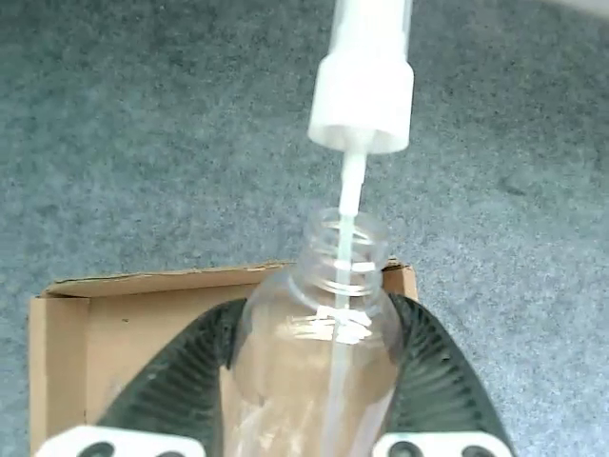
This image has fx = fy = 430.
**How far back from the lens is the point at (x=509, y=409)? Roughly is fine.**
Approx. 238 mm

**Check whether the distance from the camera to the point at (x=168, y=168) exceeds 100 mm. Yes or no?**
Yes

**How far off is the point at (x=583, y=74) from whoever took this picture? Roughly is fine.**
Approx. 285 mm

**Okay, the point at (x=99, y=413) versus the point at (x=349, y=110): which one's closer to the camera?**
The point at (x=349, y=110)

**How far does the camera sit from the point at (x=59, y=24)? Roughly is fine.**
Approx. 220 mm

